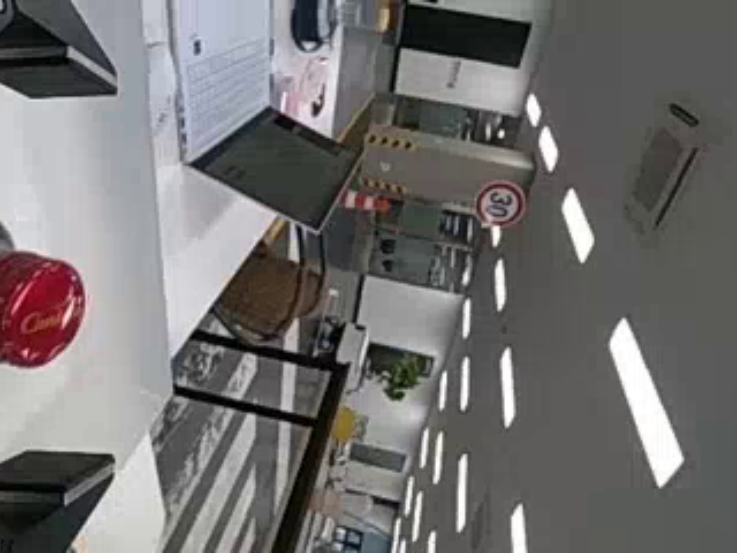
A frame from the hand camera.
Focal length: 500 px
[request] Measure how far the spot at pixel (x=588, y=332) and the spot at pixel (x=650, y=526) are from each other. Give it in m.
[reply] roughly 1.72m
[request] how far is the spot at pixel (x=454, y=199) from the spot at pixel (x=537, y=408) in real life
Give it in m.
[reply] It comes to 3.83m.
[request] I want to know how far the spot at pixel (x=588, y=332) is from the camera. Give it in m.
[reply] Its depth is about 4.31m.
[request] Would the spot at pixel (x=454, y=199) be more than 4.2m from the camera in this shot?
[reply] Yes
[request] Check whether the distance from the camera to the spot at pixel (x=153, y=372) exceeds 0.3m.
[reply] Yes
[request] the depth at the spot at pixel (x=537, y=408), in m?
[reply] 5.17m, roughly.
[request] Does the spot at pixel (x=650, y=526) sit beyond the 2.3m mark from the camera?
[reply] Yes
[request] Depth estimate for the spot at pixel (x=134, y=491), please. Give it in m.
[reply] 0.63m from the camera.
